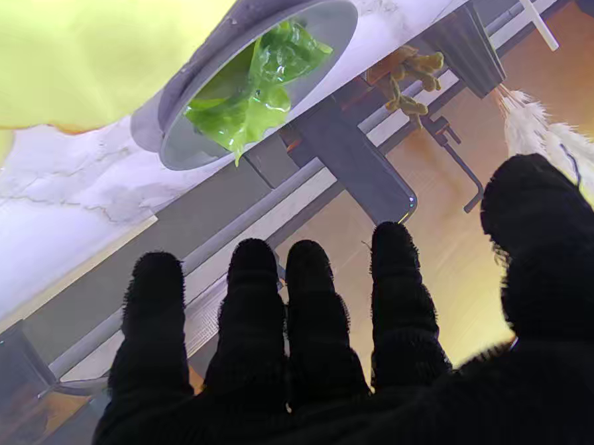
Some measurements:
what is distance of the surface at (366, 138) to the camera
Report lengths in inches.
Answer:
22.4 inches
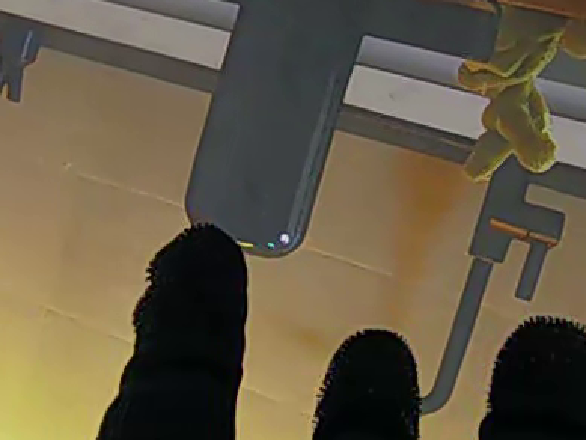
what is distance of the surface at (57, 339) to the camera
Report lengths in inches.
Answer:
23.3 inches
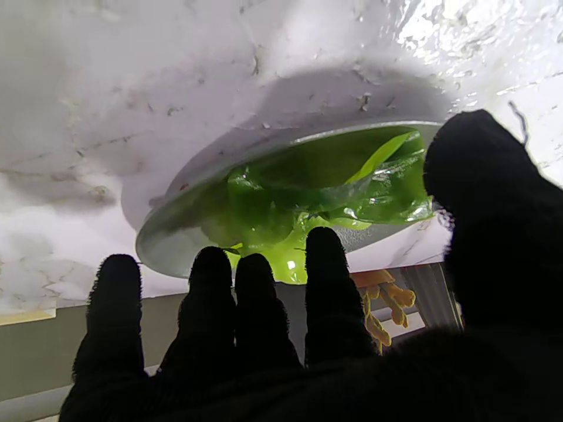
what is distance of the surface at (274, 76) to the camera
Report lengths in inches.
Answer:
4.3 inches
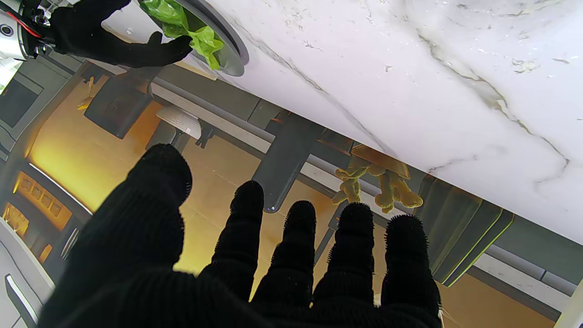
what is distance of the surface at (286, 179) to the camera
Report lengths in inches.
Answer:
20.7 inches
